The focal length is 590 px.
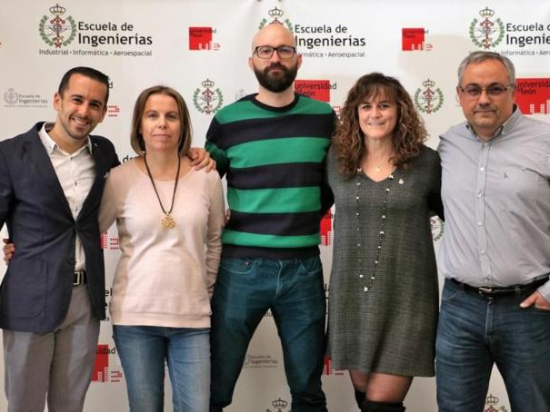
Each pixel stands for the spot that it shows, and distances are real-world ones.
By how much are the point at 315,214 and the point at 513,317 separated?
74cm

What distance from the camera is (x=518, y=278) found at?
71.6 inches

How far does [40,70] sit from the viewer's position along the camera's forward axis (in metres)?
2.85

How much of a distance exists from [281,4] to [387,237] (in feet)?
4.74

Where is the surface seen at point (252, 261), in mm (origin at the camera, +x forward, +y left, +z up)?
(2102, 81, -200)

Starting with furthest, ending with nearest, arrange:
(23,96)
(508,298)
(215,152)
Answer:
(23,96) → (215,152) → (508,298)

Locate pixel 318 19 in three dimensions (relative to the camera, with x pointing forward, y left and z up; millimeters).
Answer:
(2848, -212, 907)

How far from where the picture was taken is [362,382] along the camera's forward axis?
2.04 m

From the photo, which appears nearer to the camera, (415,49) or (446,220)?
(446,220)

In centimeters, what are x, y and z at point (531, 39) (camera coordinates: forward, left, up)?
(284, -124, 81)

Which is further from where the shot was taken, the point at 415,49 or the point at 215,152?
the point at 415,49

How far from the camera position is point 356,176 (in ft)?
6.60

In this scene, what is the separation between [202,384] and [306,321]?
1.40ft

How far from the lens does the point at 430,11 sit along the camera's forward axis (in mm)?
2850

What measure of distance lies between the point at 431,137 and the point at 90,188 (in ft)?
5.51

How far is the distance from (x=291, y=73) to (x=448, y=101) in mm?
1052

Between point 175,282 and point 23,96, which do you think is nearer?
point 175,282

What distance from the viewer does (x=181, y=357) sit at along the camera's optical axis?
6.66 ft

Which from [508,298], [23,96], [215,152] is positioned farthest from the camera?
[23,96]

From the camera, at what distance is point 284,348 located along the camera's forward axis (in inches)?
86.4

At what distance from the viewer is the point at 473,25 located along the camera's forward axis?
2.85 m

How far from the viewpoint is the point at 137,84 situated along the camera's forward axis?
113 inches

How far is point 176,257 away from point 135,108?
0.55 metres
